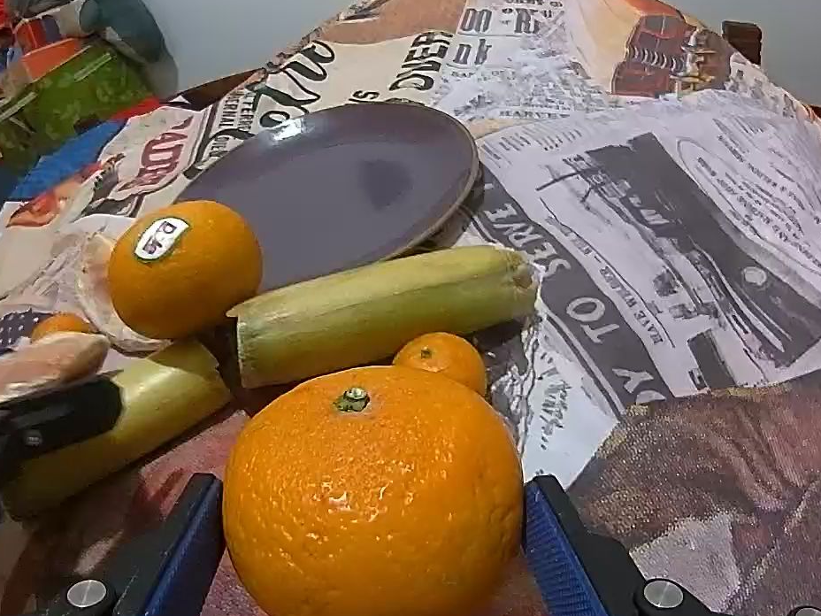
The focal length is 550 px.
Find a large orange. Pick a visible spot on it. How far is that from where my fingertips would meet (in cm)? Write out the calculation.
Where the fingertips would meet: pixel (374, 503), depth ≈ 12.9 cm
Large orange: pixel (373, 489), depth ≈ 9.4 cm
Ahead = object depth - fingertip depth = 9.4 - 12.9 = -3.5 cm
Right of the fingertips ≈ 0.0 cm
Down from the fingertips ≈ -1.3 cm
Total distance = sqrt(ahead^2 + right^2 + down^2) = sqrt((-3.5)^2 + 0.0^2 + (-1.3)^2) = 3.7 cm
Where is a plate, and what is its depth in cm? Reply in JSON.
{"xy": [333, 189], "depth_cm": 32.2}
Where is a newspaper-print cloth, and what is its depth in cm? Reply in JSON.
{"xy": [747, 385], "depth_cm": 18.0}
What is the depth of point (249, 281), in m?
0.20
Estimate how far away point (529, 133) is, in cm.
30.9
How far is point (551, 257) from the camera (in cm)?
23.3
